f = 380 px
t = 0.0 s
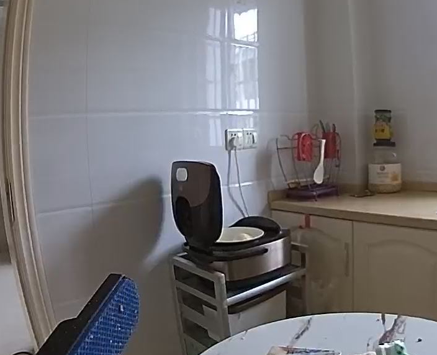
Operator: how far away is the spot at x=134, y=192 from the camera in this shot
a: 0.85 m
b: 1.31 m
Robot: b
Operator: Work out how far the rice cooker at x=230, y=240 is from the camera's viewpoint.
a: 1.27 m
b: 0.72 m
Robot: a
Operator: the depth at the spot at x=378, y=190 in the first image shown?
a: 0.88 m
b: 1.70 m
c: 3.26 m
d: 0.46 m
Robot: b
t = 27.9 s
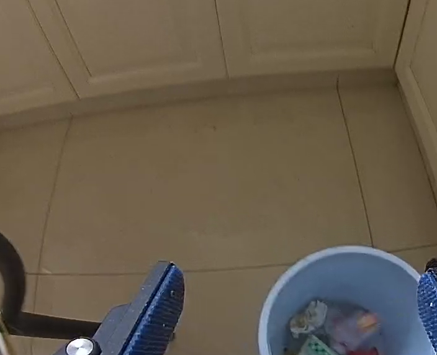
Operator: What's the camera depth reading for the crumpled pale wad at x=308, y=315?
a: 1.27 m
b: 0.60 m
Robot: b
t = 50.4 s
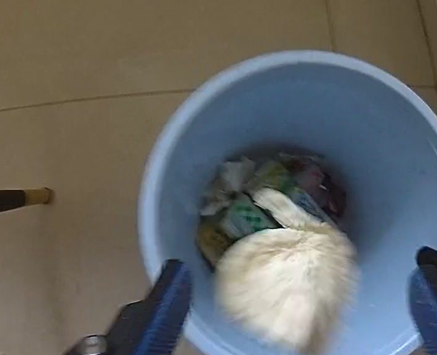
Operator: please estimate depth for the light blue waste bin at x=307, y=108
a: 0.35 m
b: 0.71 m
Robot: a
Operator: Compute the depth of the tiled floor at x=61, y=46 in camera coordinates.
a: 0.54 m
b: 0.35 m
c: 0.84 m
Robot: a
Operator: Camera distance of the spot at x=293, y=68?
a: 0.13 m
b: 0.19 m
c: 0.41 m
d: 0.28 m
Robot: d
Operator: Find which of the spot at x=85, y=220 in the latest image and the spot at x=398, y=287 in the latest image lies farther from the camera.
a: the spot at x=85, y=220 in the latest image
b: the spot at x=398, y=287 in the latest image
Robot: a
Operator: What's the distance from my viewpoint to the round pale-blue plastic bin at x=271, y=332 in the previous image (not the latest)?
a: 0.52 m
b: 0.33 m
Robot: a
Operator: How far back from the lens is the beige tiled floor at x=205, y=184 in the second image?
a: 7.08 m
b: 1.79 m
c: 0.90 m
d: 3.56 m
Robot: c
